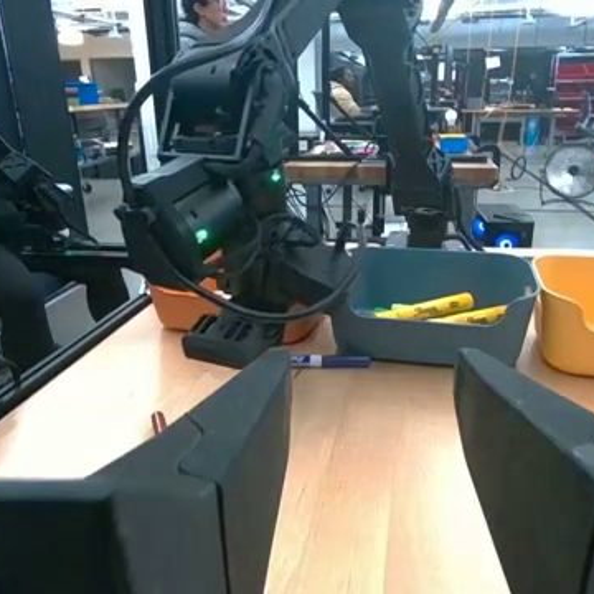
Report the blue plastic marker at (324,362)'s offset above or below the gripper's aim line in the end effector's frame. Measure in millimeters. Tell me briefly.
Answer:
Move the gripper 189 mm down.
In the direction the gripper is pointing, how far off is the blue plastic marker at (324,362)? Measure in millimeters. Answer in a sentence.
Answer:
The forward distance from the fingertips along the gripper's axis to the blue plastic marker at (324,362) is 378 mm.
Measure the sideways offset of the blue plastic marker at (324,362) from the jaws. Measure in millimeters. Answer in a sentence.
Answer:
The left/right gap between the gripper fingers and the blue plastic marker at (324,362) measures 12 mm left.
